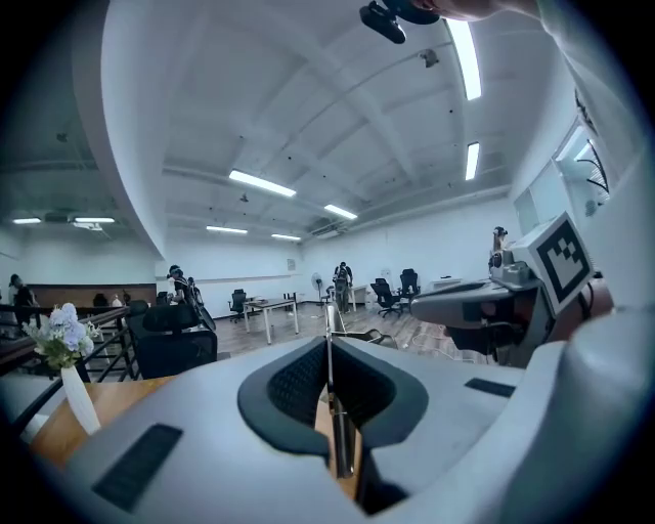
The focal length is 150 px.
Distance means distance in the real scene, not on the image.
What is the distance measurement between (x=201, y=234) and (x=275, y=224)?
2.673 metres

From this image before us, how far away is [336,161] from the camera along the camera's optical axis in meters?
3.132

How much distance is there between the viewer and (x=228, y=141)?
6.638 ft

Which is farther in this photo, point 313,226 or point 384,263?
point 313,226

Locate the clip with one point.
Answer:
(341,430)

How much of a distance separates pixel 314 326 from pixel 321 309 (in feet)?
5.587

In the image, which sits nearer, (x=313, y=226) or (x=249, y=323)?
(x=249, y=323)

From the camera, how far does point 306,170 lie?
3283 millimetres

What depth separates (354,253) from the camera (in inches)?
219.75

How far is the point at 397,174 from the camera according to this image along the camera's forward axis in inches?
146.10

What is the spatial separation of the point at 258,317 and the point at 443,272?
598.1cm

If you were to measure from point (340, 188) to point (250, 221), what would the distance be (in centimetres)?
315.0

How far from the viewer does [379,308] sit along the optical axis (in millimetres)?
4533

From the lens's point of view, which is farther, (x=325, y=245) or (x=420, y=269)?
(x=325, y=245)

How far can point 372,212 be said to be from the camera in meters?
4.922

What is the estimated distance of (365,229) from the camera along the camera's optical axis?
5333 mm

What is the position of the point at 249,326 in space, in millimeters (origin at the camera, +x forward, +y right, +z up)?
(3909, -2159, -1831)

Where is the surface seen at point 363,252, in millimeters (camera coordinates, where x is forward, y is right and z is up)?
(5346, 1329, 344)
